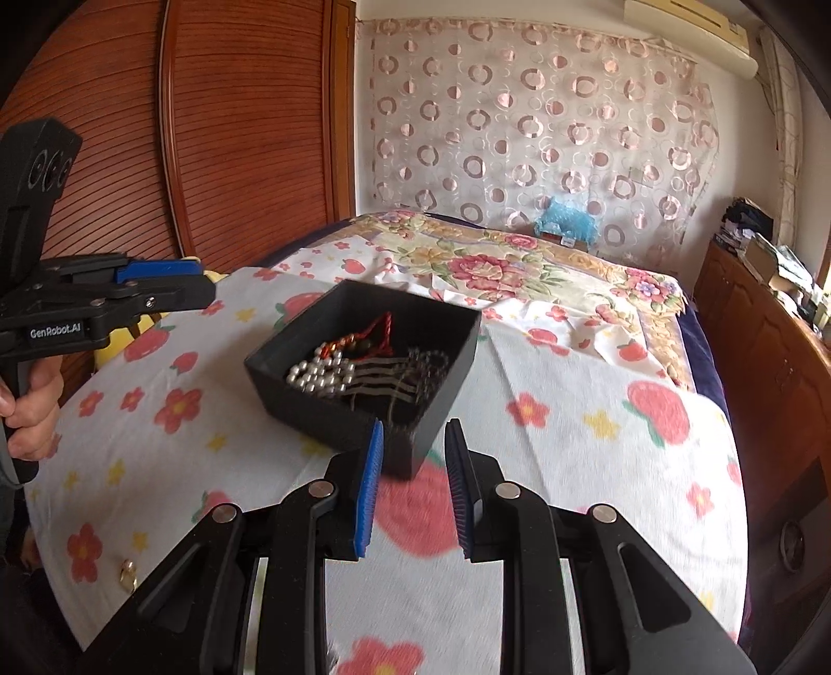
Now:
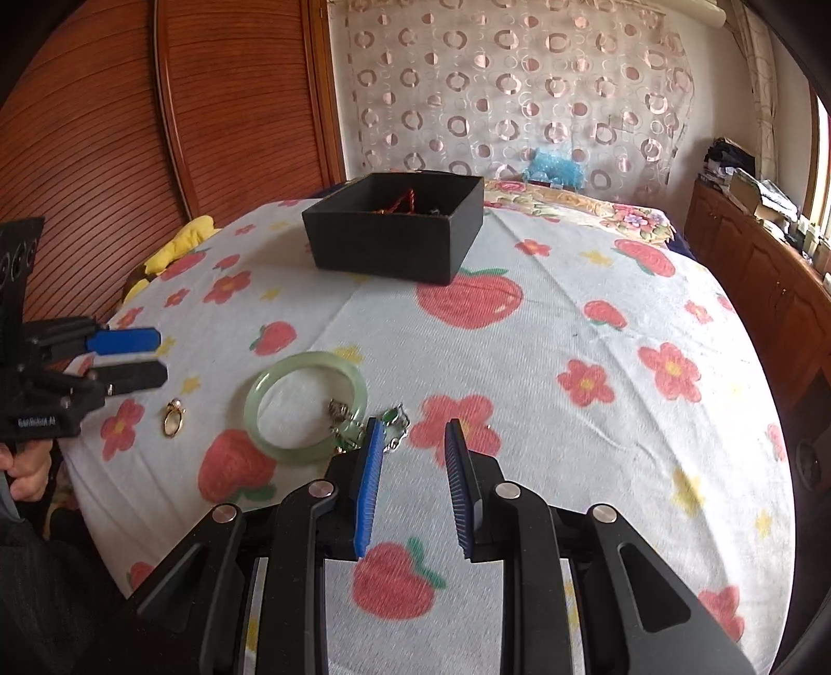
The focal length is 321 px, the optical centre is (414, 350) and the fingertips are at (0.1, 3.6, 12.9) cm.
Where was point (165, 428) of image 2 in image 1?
[122, 583]
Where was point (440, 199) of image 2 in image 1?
[422, 330]
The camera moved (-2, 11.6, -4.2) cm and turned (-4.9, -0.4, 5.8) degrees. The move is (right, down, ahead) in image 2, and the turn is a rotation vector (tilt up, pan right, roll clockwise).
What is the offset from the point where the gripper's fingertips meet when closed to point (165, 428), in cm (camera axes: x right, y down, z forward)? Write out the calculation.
Same point in image 1: (122, 583)
Lens distortion: too large to triangulate
Depth by eye ~ 15.9 cm
Right of the camera ~ -16.4 cm
Down from the camera ~ 5.1 cm
From the fingertips = (right, down, depth) - fingertips = (-16.4, 5.1, 15.9) - (0.1, 3.6, 12.9) = (-16.5, 1.5, 3.0) cm
Between the fingers? no
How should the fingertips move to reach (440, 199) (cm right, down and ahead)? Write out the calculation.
Same point in image 1: (422, 330)
Lens distortion: too large to triangulate
Depth by eye ~ 30.6 cm
Right of the camera ~ 2.7 cm
Down from the camera ~ -15.6 cm
From the fingertips = (right, down, depth) - fingertips = (2.7, -15.6, 30.6) - (0.1, 3.6, 12.9) = (2.6, -19.2, 17.7) cm
Between the fingers? no
